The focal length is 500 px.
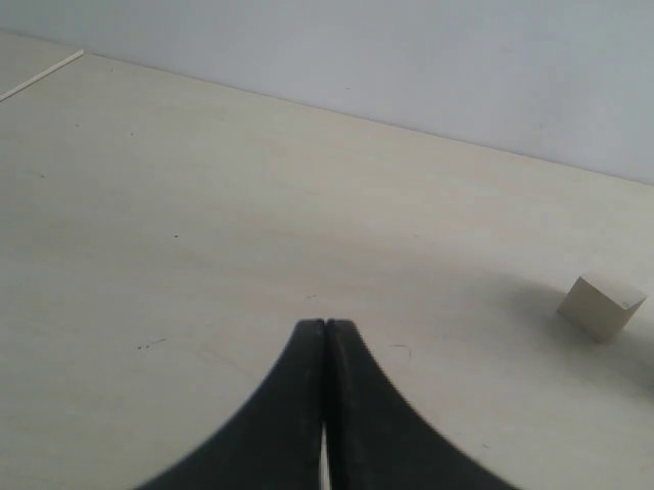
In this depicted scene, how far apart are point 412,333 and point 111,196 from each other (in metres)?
0.28

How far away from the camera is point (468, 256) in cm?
46.4

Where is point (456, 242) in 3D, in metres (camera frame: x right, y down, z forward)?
(0.125, 0.019, 0.479)

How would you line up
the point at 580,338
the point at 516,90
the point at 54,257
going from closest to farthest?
the point at 54,257 < the point at 580,338 < the point at 516,90

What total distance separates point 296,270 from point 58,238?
184mm

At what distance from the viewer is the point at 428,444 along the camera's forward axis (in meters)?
0.07

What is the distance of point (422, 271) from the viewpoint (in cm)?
43.6

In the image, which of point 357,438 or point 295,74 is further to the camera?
point 295,74

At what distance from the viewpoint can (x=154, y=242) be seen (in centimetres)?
40.4

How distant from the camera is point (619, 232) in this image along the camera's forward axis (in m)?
0.55

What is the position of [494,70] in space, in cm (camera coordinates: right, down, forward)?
(20.4, -18.3, 61.1)

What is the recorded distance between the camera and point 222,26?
63.5 cm

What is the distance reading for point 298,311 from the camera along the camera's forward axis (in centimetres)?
37.1

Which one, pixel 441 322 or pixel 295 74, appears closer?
pixel 441 322

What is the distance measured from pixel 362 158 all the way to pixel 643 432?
367 millimetres

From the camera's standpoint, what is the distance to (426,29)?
0.59m

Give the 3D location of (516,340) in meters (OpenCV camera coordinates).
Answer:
(0.146, 0.090, 0.387)

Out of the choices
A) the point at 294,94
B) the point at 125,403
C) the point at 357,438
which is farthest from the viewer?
the point at 294,94

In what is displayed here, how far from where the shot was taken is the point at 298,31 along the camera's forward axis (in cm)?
62.1

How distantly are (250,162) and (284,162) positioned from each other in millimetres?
37

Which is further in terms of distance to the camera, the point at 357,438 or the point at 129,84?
the point at 129,84

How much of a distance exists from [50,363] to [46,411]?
3.3cm

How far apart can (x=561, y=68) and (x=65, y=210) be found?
549 mm
